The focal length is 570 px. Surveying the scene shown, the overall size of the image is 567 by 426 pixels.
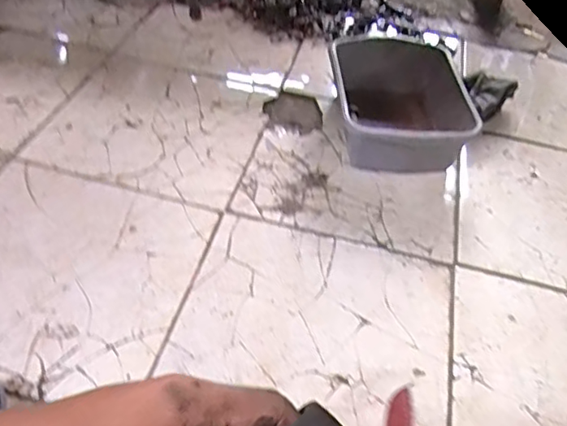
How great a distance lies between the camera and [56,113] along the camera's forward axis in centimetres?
114.1

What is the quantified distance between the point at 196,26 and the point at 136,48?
0.507ft

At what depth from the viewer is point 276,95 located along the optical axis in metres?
1.281

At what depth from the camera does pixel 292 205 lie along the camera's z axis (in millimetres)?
1042

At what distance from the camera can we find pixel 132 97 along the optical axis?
1216 millimetres

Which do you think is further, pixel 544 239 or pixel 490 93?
pixel 490 93

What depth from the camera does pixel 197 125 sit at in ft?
3.866

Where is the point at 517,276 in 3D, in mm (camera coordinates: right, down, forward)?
(391, 106, 955)

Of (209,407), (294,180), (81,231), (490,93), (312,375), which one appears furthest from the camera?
(490,93)

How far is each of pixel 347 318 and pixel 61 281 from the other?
0.433 meters

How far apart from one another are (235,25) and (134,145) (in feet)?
1.662

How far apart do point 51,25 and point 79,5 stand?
85 mm

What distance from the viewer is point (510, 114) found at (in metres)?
1.262

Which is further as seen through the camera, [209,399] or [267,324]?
[267,324]

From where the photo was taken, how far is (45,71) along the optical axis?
1237 mm

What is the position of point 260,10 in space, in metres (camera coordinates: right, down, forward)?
(-0.060, -0.524, 1.480)

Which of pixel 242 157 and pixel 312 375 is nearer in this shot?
pixel 312 375

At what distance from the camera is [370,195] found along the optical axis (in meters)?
1.060

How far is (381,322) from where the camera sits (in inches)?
34.20

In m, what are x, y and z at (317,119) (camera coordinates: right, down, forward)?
(0.072, -0.200, 1.219)

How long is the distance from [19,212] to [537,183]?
95.0 centimetres

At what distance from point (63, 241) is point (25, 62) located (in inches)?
22.06

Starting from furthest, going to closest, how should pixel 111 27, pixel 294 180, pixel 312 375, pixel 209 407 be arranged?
pixel 111 27
pixel 294 180
pixel 312 375
pixel 209 407
